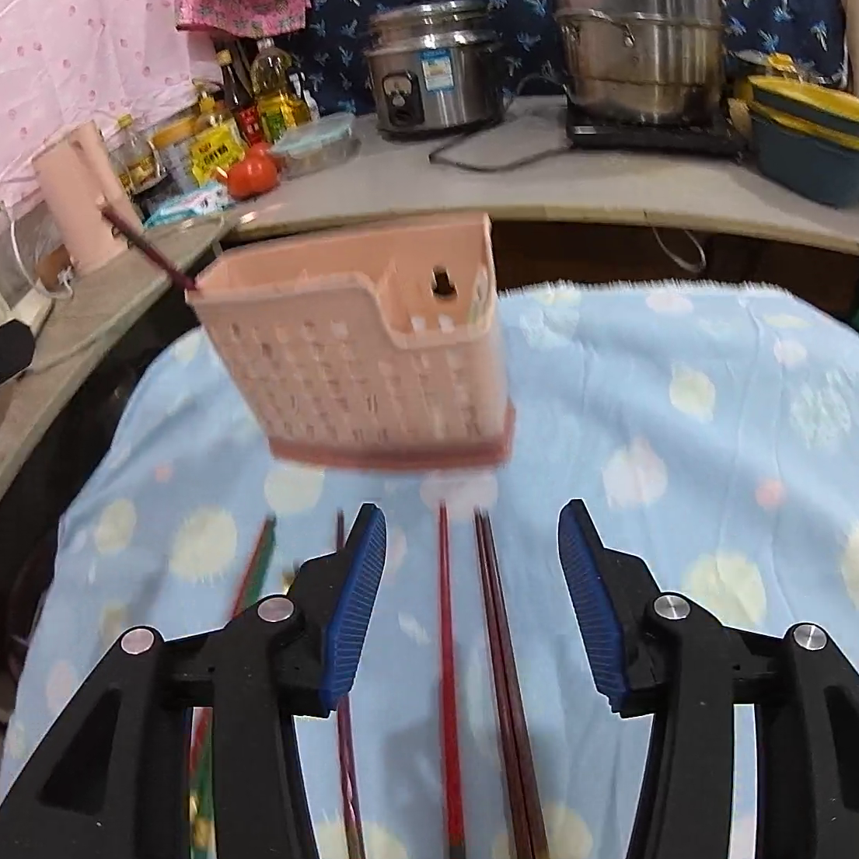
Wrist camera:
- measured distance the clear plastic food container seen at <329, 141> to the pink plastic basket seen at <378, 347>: 25.3in
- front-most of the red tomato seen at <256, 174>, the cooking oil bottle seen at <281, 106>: the red tomato
